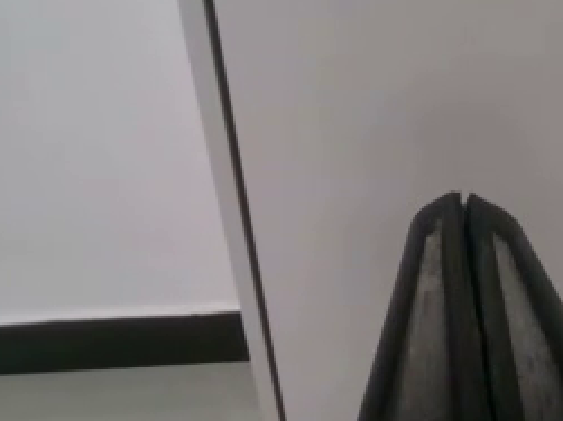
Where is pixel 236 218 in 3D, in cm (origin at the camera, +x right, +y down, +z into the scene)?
(-1.8, 0.4, 33.0)

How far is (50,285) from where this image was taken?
0.78 m

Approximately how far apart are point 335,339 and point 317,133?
0.13 m

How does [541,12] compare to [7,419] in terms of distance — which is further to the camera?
[7,419]

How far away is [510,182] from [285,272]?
0.11 metres

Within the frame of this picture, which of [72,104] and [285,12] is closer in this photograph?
[285,12]

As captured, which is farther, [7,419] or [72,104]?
[7,419]

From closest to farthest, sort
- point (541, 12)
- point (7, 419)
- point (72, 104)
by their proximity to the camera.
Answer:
point (541, 12)
point (72, 104)
point (7, 419)

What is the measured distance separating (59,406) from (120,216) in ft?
0.77

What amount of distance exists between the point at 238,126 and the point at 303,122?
0.03 m

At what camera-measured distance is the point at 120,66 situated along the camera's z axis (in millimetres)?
630

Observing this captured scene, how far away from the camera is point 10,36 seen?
621mm

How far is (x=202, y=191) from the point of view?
2.293ft

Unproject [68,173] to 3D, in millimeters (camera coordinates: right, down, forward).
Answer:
(-186, -32, 699)

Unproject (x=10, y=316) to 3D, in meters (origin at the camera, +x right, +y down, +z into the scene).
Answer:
(-0.274, 0.111, 0.806)

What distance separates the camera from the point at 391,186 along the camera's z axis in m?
0.33

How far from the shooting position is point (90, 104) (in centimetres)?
65.4

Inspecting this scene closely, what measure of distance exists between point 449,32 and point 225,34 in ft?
0.28

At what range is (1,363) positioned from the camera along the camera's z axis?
0.83 meters

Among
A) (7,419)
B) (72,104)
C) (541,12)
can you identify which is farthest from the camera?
(7,419)

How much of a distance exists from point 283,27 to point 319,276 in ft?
0.42

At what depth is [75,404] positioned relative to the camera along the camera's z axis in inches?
31.99

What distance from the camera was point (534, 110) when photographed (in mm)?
301
